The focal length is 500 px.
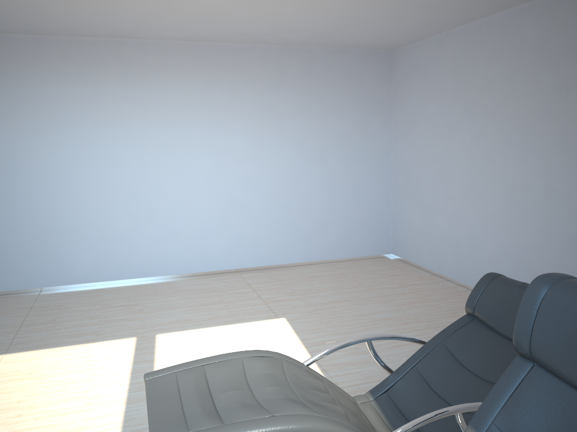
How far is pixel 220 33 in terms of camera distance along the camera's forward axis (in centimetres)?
567

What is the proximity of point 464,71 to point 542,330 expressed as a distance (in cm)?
457

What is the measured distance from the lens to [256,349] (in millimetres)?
4159

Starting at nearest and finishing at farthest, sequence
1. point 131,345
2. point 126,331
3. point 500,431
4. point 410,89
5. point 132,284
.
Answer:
point 500,431 → point 131,345 → point 126,331 → point 132,284 → point 410,89

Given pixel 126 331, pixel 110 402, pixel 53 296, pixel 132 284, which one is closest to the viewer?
pixel 110 402

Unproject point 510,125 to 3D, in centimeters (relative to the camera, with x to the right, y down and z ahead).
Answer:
(219, -89, 492)

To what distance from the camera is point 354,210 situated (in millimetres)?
7071

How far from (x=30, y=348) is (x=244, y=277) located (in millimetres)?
2712

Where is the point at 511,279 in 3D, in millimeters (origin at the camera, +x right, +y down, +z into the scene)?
(1200, 341, 2690)

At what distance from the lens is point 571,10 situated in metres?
4.19

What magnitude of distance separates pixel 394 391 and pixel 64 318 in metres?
3.69

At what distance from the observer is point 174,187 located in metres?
6.26

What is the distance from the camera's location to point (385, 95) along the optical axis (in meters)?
6.97

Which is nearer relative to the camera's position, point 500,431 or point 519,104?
point 500,431

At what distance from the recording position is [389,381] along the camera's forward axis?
2637mm

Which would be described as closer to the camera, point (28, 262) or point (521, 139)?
point (521, 139)

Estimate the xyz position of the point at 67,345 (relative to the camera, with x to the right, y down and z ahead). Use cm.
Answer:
(-191, 112, 431)

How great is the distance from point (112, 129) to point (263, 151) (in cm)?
188

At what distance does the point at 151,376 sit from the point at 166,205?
4242 millimetres

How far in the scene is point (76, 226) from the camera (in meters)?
5.97

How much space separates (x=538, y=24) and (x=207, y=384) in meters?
4.30

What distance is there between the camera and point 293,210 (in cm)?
678

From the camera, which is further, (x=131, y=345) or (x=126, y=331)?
(x=126, y=331)
